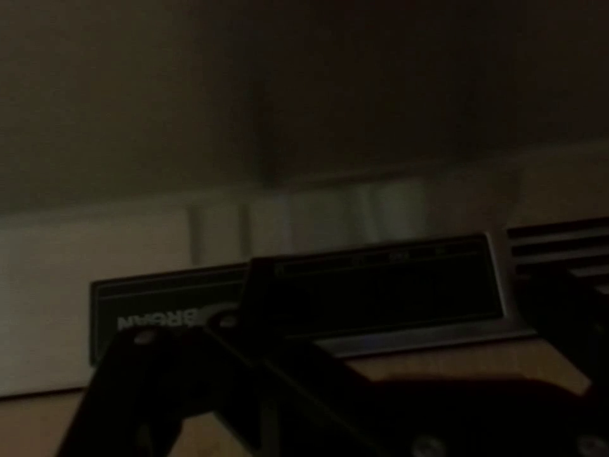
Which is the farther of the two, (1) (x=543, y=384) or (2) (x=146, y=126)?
(2) (x=146, y=126)

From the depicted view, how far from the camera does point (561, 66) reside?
5.57 inches

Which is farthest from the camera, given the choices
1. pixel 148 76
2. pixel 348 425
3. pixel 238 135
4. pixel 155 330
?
pixel 238 135

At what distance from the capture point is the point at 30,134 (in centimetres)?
14.8

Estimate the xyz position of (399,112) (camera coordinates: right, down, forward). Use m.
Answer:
(0.031, -0.038, 0.151)

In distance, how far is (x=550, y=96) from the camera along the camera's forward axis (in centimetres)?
15.1

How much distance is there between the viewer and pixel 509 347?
15.6 centimetres

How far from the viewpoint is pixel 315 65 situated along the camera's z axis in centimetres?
13.5

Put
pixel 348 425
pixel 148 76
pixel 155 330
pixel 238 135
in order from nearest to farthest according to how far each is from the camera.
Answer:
pixel 348 425 → pixel 155 330 → pixel 148 76 → pixel 238 135

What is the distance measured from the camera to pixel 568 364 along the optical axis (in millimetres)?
151

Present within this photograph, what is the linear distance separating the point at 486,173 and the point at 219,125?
0.319 ft

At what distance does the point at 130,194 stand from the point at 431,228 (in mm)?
110

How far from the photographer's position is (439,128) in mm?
158

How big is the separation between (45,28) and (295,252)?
99mm

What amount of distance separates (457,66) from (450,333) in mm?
86

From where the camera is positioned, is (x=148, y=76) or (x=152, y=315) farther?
(x=152, y=315)

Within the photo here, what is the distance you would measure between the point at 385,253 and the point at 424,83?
0.192ft

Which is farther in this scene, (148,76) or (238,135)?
(238,135)

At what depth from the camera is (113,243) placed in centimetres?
17.5

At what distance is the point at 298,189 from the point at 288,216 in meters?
0.011

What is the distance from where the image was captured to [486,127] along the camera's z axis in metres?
0.159

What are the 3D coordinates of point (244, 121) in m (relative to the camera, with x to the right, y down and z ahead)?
(-0.019, -0.034, 0.150)

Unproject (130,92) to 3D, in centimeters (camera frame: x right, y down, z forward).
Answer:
(-5.1, -4.0, 13.9)
